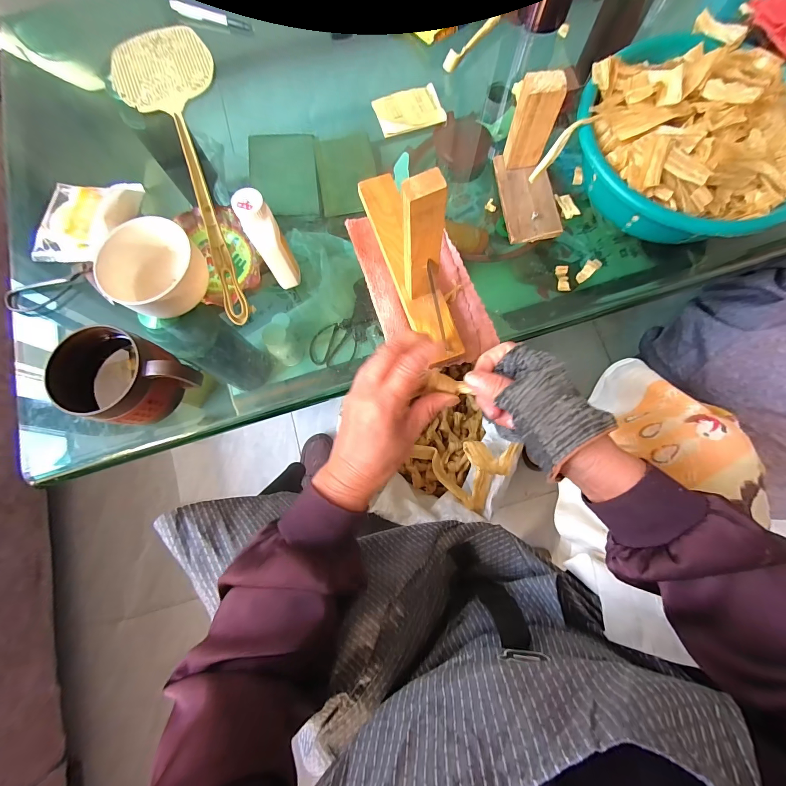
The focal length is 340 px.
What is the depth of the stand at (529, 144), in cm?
39.4
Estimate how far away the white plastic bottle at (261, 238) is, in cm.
37.3
